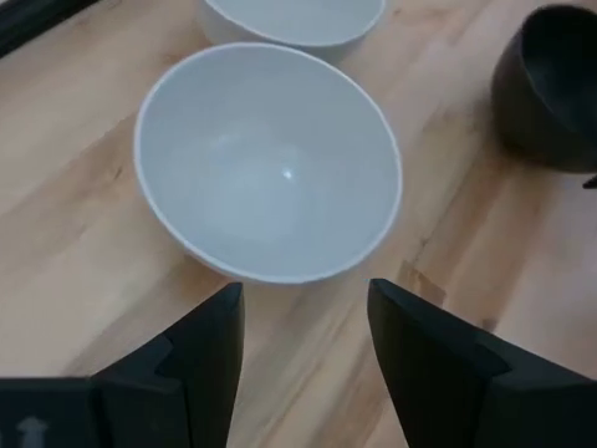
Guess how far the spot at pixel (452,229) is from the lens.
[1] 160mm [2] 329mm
2
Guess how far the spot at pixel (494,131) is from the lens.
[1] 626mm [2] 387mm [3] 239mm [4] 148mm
2
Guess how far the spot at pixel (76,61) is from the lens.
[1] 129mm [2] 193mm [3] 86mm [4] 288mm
4
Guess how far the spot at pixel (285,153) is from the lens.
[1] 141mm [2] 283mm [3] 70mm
2
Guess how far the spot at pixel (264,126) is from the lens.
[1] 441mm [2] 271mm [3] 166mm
2
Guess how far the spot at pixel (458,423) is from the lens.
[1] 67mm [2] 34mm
1
